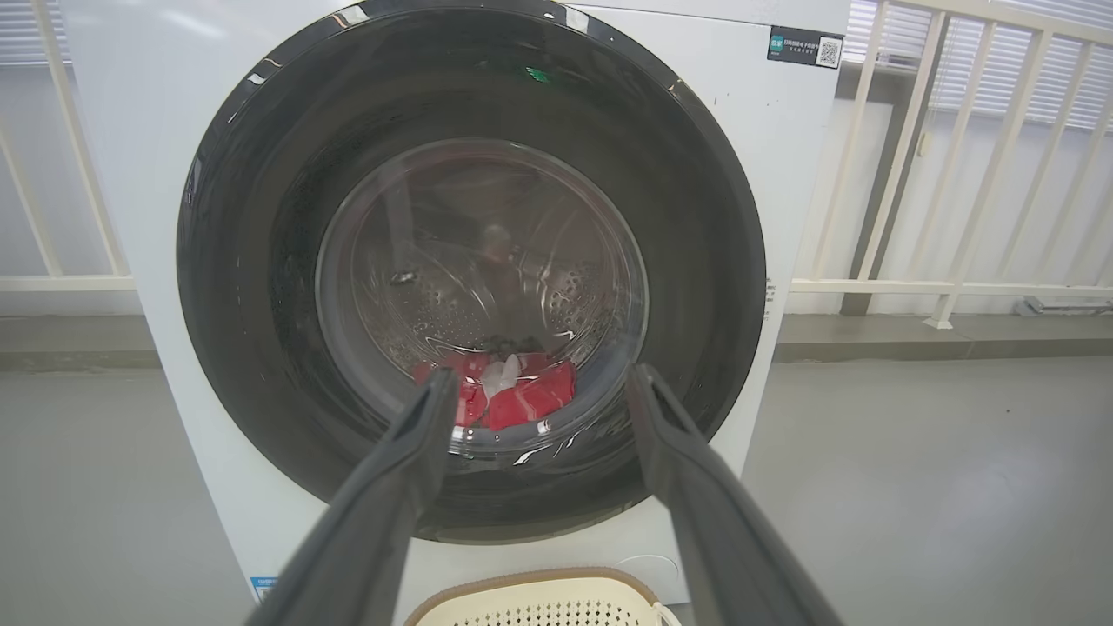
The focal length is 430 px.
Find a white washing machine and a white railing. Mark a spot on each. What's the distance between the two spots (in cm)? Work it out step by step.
White washing machine: pixel (457, 183), depth ≈ 35.9 cm
White railing: pixel (956, 285), depth ≈ 145.7 cm
Gap in the image plane ≈ 150.5 cm
Depth gap = 145.7 - 35.9 = 109.8 cm
Total distance = √(gap in the image plane² + depth gap²) = √(150.5² + 109.8²) = 186.3 cm
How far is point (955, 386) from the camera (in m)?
1.249
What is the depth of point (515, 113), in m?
0.308
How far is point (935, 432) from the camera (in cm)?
104.2
